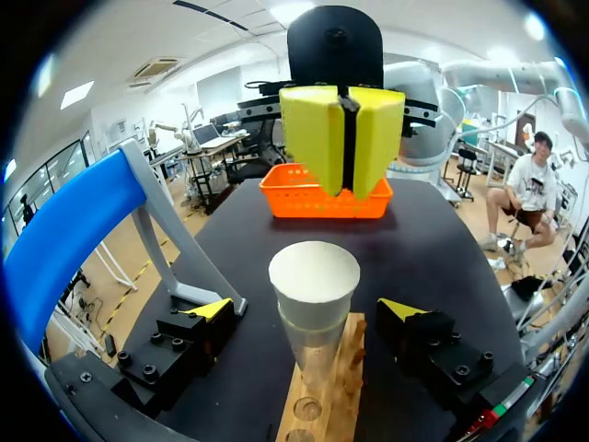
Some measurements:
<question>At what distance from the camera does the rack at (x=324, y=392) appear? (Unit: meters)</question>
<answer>0.155 m</answer>
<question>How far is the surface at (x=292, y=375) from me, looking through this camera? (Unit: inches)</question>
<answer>7.5 in</answer>
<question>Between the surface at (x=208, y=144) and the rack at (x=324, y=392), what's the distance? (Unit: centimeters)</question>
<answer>223.7 cm</answer>
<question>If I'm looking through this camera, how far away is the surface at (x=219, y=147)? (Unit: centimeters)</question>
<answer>170.6 cm</answer>
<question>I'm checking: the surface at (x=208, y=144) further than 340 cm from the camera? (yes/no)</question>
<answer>no</answer>
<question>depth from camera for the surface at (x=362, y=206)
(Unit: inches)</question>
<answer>16.2 in</answer>
